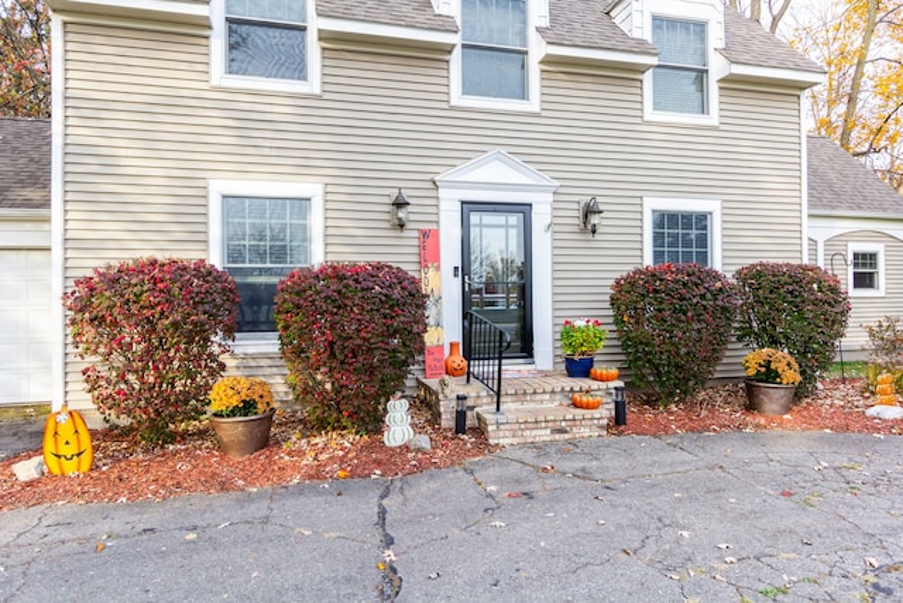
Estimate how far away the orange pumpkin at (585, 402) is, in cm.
508.6
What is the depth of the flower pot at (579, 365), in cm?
572.7
